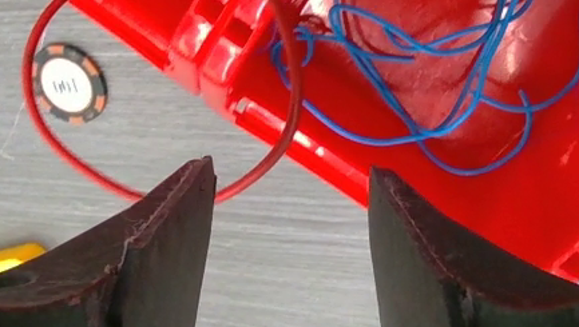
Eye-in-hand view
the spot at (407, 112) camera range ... 9 inches.
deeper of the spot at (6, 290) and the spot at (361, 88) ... The spot at (361, 88).
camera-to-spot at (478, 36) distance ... 8 inches.
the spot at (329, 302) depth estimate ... 12 inches.
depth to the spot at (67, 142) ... 12 inches.
